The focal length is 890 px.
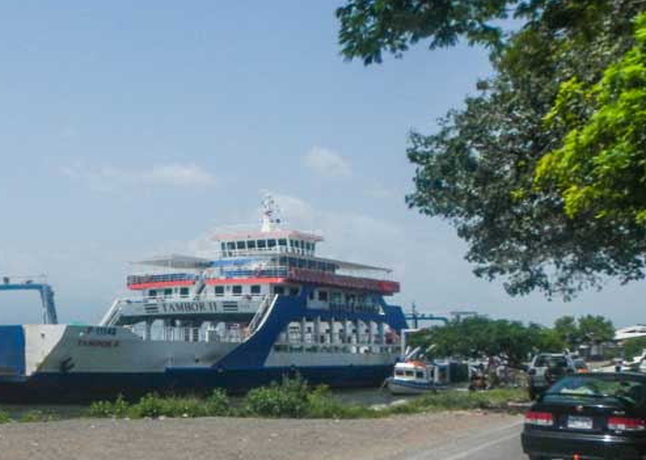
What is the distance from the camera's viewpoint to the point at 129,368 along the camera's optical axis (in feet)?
134

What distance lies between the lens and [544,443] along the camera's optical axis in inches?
433

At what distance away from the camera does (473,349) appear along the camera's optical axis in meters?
51.3

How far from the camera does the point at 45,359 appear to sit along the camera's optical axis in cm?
3648

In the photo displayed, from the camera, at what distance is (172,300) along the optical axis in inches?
1762

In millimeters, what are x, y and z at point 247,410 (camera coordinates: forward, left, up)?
(21536, 1854, -4415)

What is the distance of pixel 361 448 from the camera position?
49.5 feet

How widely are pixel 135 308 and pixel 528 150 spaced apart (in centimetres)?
2986

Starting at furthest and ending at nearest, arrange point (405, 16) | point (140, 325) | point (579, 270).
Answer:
1. point (140, 325)
2. point (579, 270)
3. point (405, 16)

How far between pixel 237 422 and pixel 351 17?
42.5ft

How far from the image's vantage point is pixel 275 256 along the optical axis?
4687 cm

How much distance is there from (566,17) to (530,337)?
46951 millimetres

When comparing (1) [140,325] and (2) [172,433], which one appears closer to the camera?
(2) [172,433]

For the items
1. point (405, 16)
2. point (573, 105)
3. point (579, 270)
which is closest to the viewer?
point (405, 16)

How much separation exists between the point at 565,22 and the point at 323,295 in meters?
44.0

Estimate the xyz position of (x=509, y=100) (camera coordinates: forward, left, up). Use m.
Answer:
(18.02, -3.58, 2.51)

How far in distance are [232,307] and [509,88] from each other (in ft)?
88.6

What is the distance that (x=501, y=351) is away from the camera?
171 ft

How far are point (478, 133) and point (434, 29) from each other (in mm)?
14601

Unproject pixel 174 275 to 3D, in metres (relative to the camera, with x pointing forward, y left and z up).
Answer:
(47.11, 7.91, -2.45)

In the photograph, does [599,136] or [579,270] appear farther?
[579,270]

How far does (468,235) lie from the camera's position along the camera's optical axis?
2335 centimetres

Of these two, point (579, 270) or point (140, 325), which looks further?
point (140, 325)
